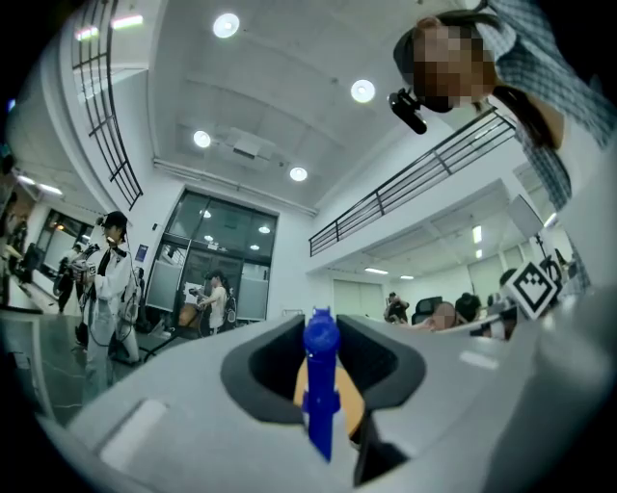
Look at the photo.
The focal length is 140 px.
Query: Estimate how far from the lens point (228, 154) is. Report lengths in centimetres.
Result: 324.8 cm
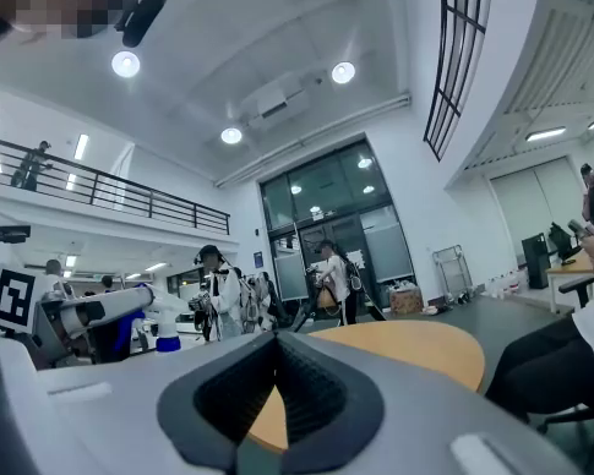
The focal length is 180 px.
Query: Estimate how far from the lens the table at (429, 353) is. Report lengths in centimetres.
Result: 49.3 cm
